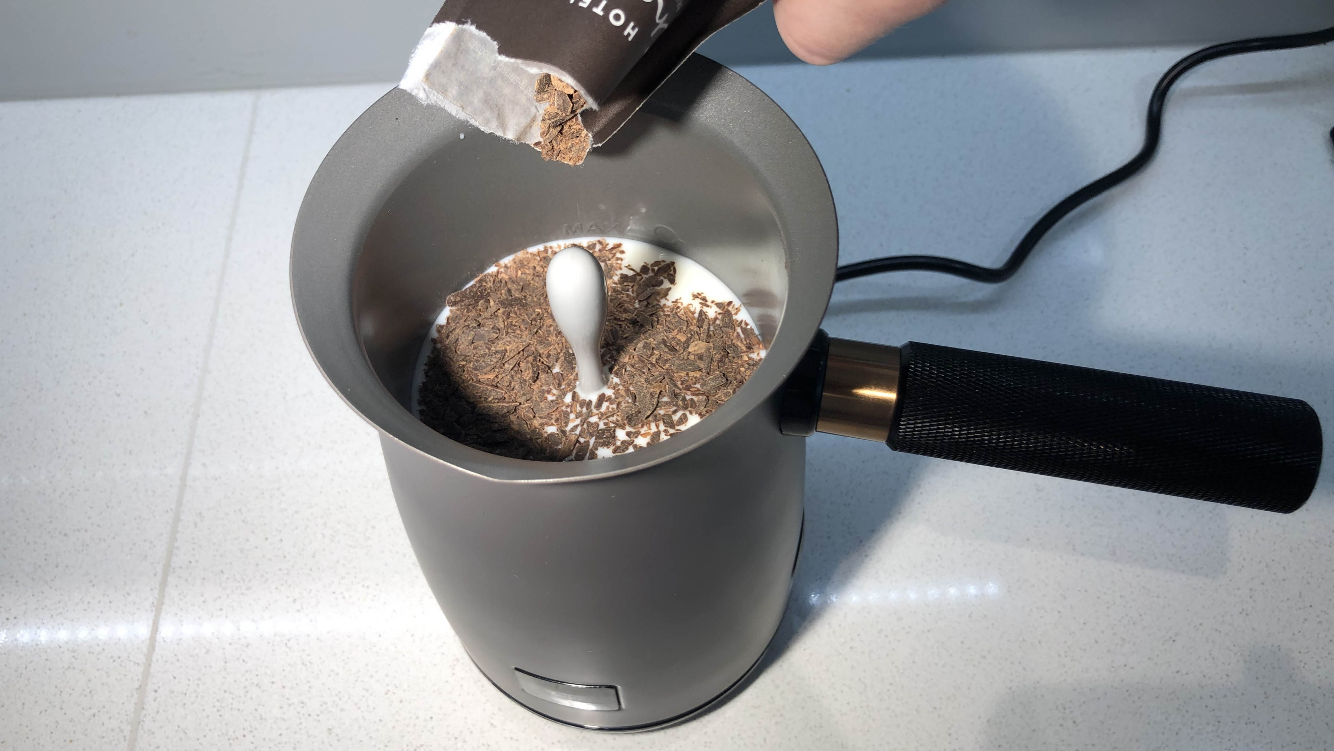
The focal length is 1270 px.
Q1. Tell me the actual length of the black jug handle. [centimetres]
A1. The true length of the black jug handle, not its pixel size, is 12.4 cm.

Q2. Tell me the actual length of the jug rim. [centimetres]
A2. The actual length of the jug rim is close to 11.8 cm.

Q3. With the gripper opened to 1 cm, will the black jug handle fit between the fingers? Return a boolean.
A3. False

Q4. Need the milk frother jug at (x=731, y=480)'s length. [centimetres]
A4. Measured end to end, the milk frother jug at (x=731, y=480) is approximately 23.2 cm.

